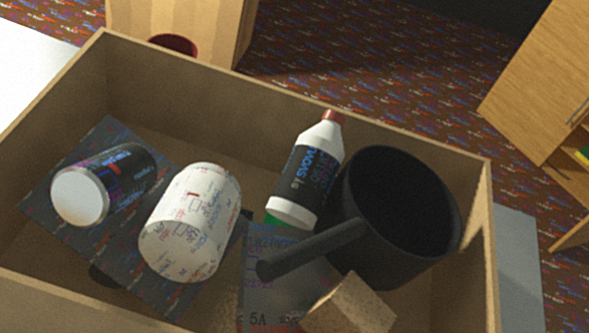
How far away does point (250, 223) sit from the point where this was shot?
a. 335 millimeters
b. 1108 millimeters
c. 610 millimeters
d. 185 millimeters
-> c
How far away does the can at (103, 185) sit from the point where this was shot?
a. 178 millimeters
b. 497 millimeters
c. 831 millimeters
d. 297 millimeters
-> b
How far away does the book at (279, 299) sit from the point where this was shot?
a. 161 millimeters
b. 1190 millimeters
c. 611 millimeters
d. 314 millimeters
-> c
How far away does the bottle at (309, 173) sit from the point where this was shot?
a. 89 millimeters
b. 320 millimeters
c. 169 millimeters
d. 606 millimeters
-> d
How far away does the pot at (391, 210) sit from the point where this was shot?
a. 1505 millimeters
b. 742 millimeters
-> b
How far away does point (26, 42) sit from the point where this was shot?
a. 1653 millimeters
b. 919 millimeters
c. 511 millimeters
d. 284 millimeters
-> b
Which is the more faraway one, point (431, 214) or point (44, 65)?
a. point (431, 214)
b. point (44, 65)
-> b
